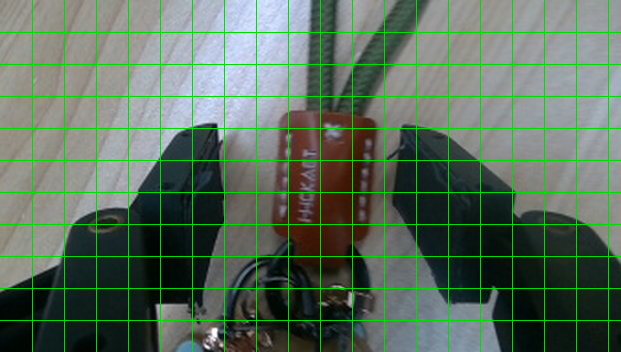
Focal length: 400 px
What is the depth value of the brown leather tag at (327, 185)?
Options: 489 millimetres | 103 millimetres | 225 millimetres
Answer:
103 millimetres
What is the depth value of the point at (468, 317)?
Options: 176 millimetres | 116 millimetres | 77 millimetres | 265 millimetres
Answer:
116 millimetres
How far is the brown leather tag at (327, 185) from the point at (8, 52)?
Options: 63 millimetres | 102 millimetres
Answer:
102 millimetres
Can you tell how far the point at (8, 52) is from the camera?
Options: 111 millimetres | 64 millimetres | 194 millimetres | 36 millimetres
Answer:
111 millimetres
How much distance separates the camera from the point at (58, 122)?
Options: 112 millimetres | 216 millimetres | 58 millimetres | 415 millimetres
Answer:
112 millimetres
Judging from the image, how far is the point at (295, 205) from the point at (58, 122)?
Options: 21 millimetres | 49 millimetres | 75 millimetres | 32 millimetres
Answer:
75 millimetres
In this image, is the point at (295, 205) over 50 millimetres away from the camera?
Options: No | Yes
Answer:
Yes
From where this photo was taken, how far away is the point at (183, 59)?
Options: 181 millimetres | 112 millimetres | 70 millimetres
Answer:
112 millimetres
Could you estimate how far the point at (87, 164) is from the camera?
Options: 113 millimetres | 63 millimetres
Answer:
113 millimetres
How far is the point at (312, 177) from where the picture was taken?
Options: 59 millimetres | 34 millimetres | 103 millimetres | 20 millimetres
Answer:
103 millimetres
